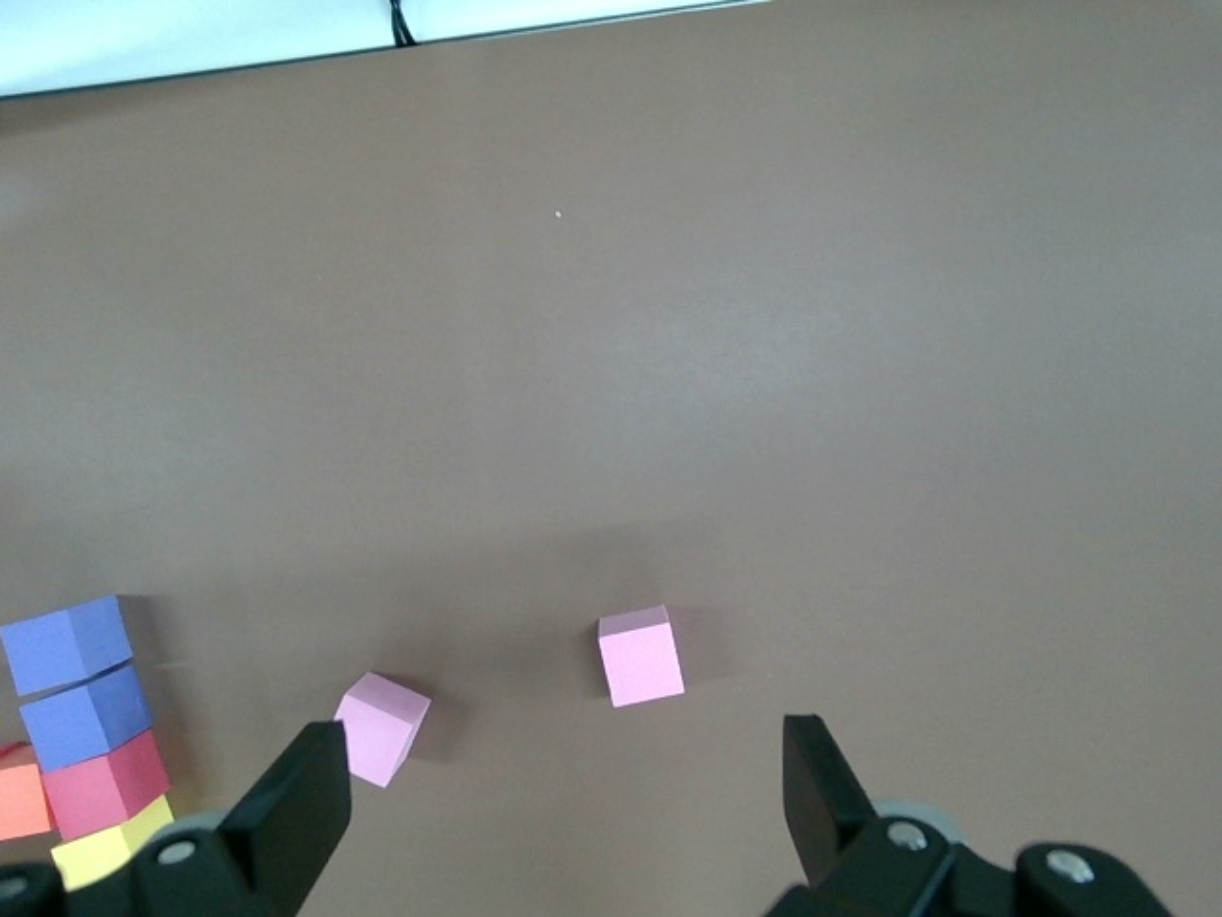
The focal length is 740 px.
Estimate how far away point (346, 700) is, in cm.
61.1
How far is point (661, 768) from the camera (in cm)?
67.0
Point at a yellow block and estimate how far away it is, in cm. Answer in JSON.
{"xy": [86, 858], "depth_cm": 61.8}
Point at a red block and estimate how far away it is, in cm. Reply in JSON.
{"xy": [96, 793], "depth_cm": 62.1}
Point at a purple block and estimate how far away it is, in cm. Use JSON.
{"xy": [638, 650], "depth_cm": 60.5}
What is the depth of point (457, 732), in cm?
67.1
